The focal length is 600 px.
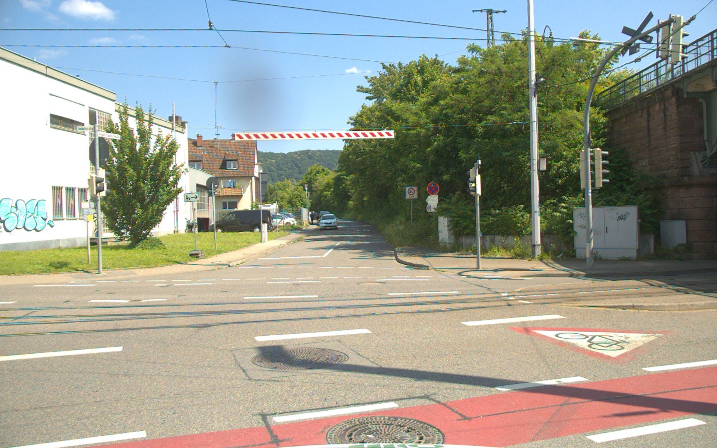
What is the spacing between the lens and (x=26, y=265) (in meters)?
19.5

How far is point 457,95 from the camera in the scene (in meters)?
25.5

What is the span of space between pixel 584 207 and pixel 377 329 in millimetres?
15195

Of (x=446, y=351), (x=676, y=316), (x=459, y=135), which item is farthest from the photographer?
(x=459, y=135)

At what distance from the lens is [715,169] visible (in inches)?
799

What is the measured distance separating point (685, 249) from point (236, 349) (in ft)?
59.2

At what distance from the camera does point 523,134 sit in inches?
921

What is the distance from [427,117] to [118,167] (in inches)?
560

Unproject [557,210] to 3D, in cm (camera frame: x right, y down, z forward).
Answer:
(764, -39, 2381)

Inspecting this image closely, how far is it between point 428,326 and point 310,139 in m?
13.2

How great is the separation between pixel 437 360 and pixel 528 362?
974 mm

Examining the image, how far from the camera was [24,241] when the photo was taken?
26692 millimetres

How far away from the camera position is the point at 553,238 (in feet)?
73.6

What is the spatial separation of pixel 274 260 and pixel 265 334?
53.9 feet

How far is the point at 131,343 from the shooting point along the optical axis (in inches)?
290

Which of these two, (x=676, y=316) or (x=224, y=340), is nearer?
(x=224, y=340)

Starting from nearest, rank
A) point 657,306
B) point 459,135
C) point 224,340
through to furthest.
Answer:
point 224,340
point 657,306
point 459,135

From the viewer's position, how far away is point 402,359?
6.52 meters

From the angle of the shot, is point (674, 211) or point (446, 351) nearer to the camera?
point (446, 351)

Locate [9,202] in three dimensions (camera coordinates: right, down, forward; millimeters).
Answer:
(-15199, -745, 25822)

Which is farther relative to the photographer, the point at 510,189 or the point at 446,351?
the point at 510,189

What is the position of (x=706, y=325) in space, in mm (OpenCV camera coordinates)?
(4698, 1372, 8275)

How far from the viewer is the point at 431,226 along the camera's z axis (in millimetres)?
28167
